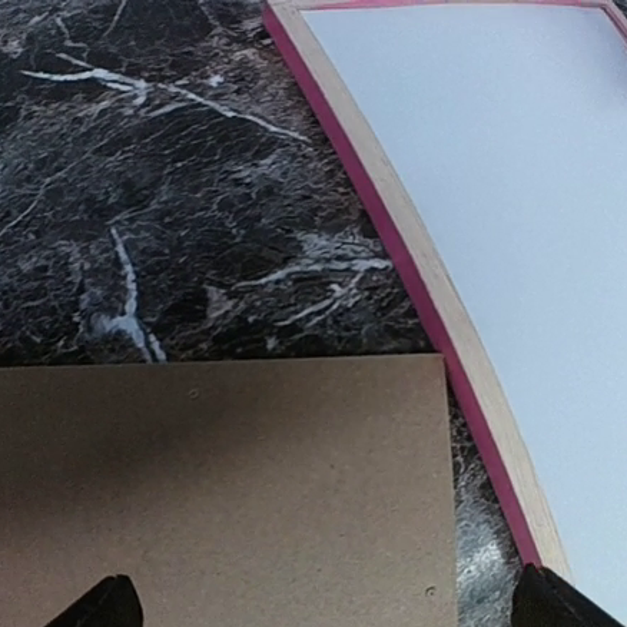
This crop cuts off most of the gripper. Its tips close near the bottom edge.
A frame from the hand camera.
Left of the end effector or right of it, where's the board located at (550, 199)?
Right.

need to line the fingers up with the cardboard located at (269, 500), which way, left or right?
Left.

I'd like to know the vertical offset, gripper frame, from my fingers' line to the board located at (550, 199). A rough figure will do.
0.06 metres up.

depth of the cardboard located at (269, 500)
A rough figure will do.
0.20 metres.

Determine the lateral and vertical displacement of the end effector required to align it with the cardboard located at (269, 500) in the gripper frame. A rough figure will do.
0.02 metres left, 0.05 metres down.

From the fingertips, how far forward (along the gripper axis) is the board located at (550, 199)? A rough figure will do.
0.21 metres.

